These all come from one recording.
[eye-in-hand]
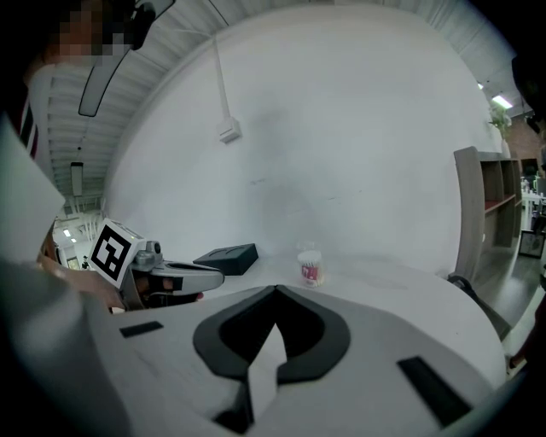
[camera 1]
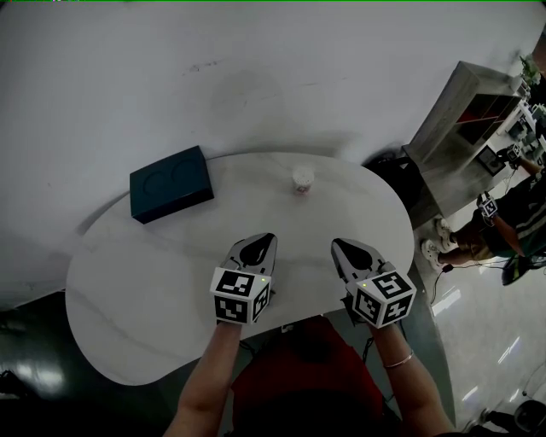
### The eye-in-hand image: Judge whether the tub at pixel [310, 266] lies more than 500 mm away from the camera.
No.

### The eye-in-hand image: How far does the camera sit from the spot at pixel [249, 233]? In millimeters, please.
543 mm.

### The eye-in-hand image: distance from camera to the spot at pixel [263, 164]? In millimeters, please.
482 mm.

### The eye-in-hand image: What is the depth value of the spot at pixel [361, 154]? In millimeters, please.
380 mm.

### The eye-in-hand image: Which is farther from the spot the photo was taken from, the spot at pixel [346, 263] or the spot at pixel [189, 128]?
The spot at pixel [189, 128].

